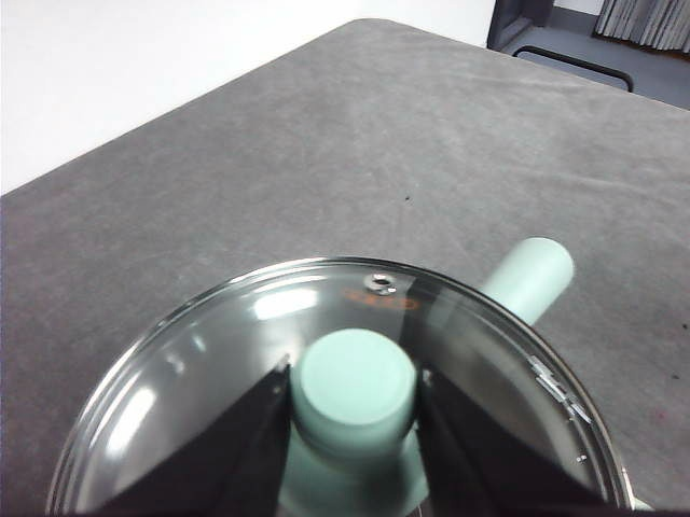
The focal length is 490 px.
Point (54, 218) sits 415 millimeters from the camera.
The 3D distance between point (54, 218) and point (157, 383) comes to 325 millimeters.
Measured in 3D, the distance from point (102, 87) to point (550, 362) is 476 millimeters.
